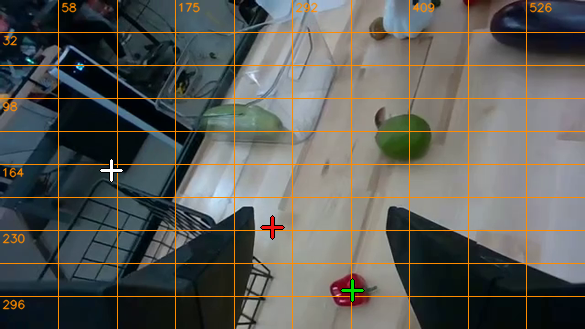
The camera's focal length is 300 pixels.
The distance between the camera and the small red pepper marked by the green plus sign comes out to 0.27 meters.
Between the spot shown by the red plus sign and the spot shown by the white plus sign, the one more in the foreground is the spot shown by the red plus sign.
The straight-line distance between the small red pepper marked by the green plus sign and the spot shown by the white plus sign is 2.98 meters.
